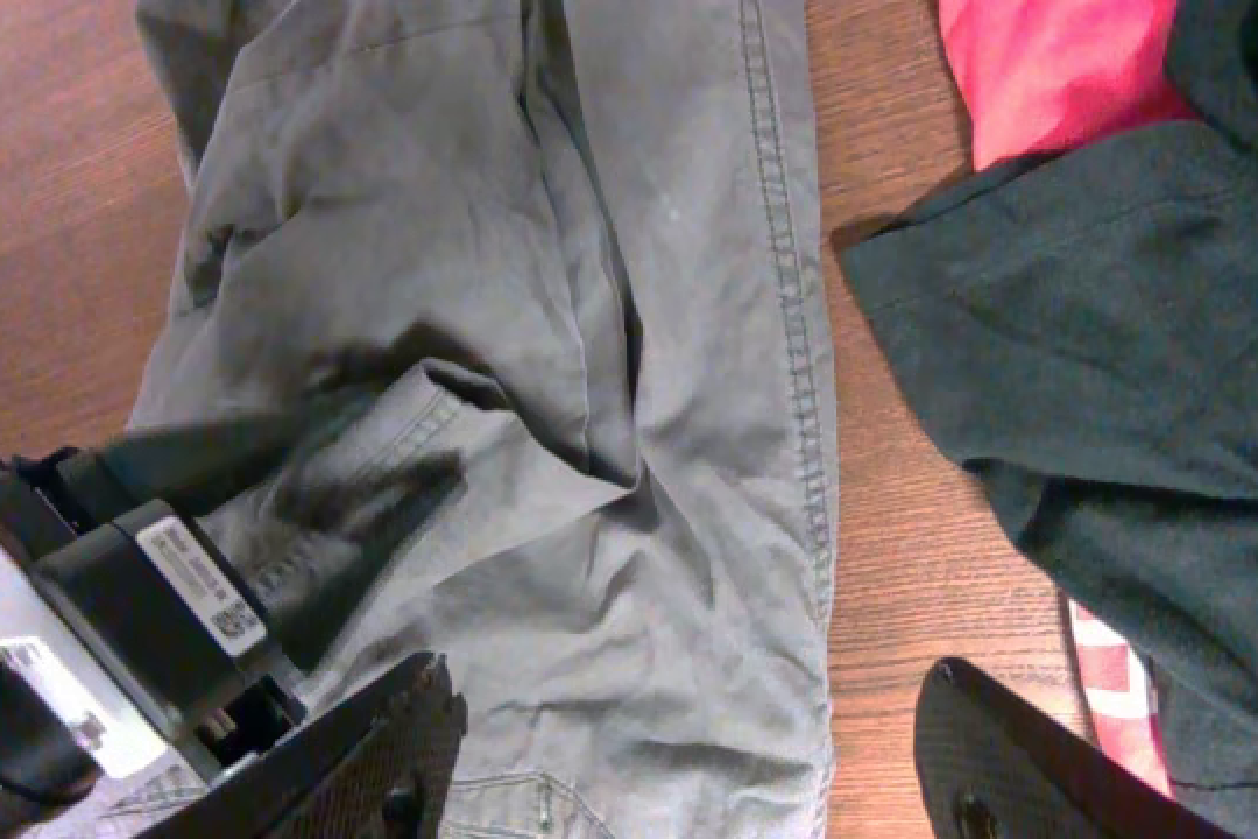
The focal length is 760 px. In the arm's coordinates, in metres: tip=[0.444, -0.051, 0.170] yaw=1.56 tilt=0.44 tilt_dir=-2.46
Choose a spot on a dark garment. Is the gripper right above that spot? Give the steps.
Dark garment: pixel (1149, 304)
Spot straight below the gripper: (828, 484)
Error right in the image ≈ 0.089 m
Error up in the image ≈ 0.056 m
Image right, in the arm's axes = (cos(yaw), sin(yaw)) = (cos(1.56), sin(1.56)) = (0.011, 1.000)
Image up, in the arm's axes = (-sin(yaw), cos(yaw)) = (-1.000, 0.011)
Move = error right * image right + error up * image up = 0.089 * (0.011, 1.000) + 0.056 * (-1.000, 0.011) = (-0.055, 0.090) m
Target = tip + move = (0.444, -0.051) + (-0.055, 0.090) = (0.389, 0.039) m
Distance to move = sqrt((-0.055)^2 + 0.090^2) = 0.105 m
Lined up (within 0.02 m)? 0.105 >= 0.02, so no
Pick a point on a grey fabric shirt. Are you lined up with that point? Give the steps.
Grey fabric shirt: pixel (502, 224)
Spot straight below the gripper: (828, 484)
Error right in the image ≈ -0.111 m
Error up in the image ≈ 0.085 m
Image right, in the arm's axes = (cos(yaw), sin(yaw)) = (cos(1.56), sin(1.56)) = (0.011, 1.000)
Image up, in the arm's axes = (-sin(yaw), cos(yaw)) = (-1.000, 0.011)
Move = error right * image right + error up * image up = -0.111 * (0.011, 1.000) + 0.085 * (-1.000, 0.011) = (-0.086, -0.110) m
Target = tip + move = (0.444, -0.051) + (-0.086, -0.110) = (0.358, -0.161) m
Distance to move = sqrt((-0.086)^2 + (-0.110)^2) = 0.140 m
Lined up (within 0.02 m)? 0.140 >= 0.02, so no
